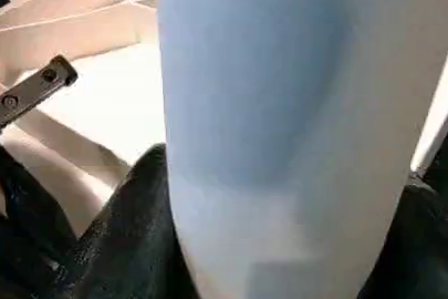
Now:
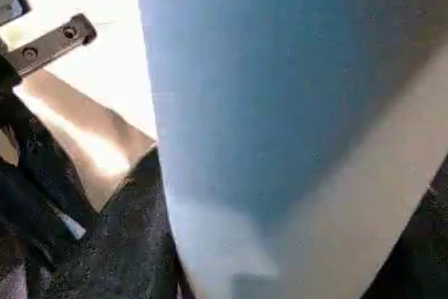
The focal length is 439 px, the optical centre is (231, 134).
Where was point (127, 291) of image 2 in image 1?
on the gripper
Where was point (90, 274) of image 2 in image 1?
on the gripper
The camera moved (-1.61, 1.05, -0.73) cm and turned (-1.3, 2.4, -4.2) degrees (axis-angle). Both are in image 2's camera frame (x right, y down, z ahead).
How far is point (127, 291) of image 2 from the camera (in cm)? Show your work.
In image 1: it moves with the camera, so can't triangulate
Estimated depth ≈ 6.0 cm
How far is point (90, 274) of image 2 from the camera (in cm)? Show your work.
In image 1: it moves with the camera, so can't triangulate
Estimated depth ≈ 6.2 cm
